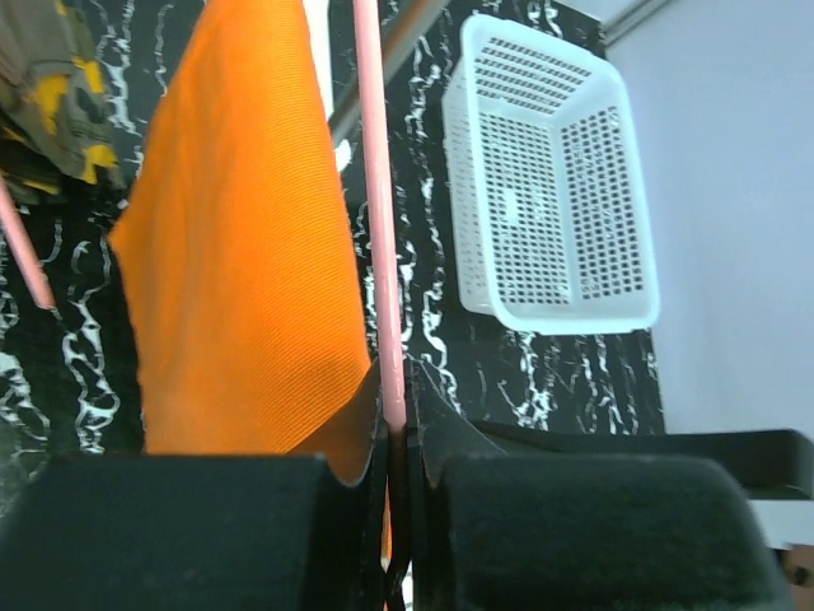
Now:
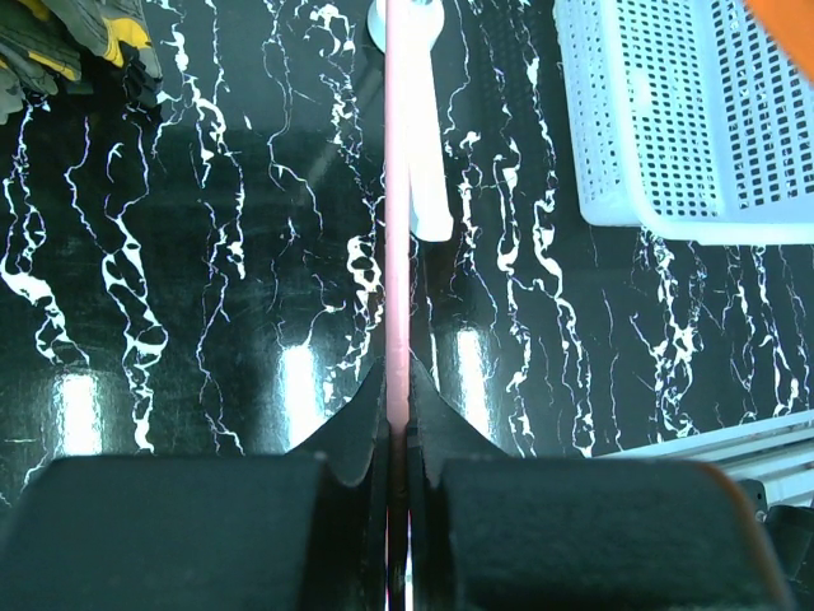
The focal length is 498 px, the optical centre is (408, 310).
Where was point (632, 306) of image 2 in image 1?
[501, 375]
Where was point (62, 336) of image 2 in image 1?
[25, 403]
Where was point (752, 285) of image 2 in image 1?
[594, 357]
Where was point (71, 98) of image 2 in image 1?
[48, 206]
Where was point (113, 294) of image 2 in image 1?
[73, 367]
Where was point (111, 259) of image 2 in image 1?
[73, 337]
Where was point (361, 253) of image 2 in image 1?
hidden
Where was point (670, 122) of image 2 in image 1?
[533, 231]
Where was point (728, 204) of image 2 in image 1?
[575, 295]
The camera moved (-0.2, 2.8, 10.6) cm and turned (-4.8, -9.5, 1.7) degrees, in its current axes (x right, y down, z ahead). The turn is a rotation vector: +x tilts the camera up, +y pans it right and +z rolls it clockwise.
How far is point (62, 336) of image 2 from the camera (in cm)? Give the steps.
In image 1: (25, 403)
Lens distortion: small
With the camera's turn undone = (25, 403) rotated by (4.8, 9.5, -1.7) degrees = (148, 362)
Parallax in x = 148 − 62 = 86 px
Pixels from centre = 148 − 408 = -260 px
Depth = (focal length × move right − pixels from centre × move ahead) / parallax = (498 × (-0.2) − (-260) × 10.6) / 86 = (-99.6 − (-2756)) / 86 = 2656.4 / 86 = 30.9 cm
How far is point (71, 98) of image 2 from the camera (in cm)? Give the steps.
In image 1: (48, 206)
Lens distortion: small
With the camera's turn undone = (48, 206) rotated by (4.8, 9.5, -1.7) degrees = (153, 183)
Parallax in y = 183 − 98 = 85 px
Pixels from centre = 183 − 310 = -127 px
Depth = (focal length × move down − pixels from centre × move ahead) / parallax = (498 × 2.8 − (-127) × 10.6) / 85 = (1394.4 − (-1346.2)) / 85 = 2740.6 / 85 = 32.2 cm
